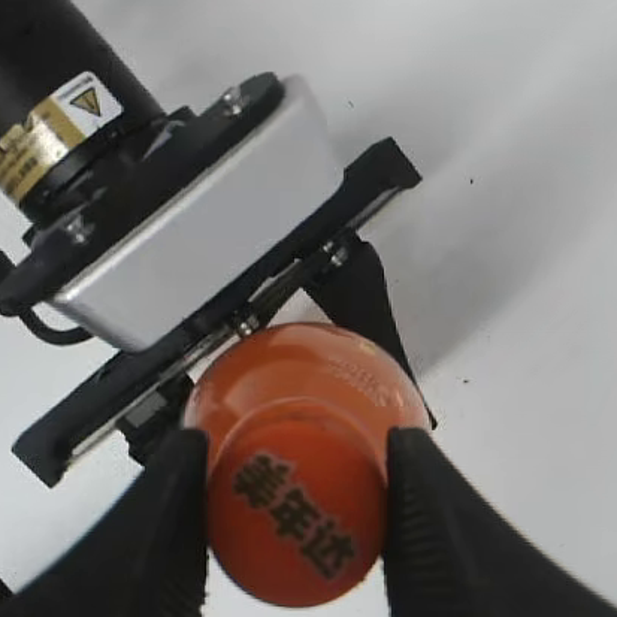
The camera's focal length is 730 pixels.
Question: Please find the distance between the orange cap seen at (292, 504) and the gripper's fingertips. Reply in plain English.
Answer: My estimate: 0.012 m.

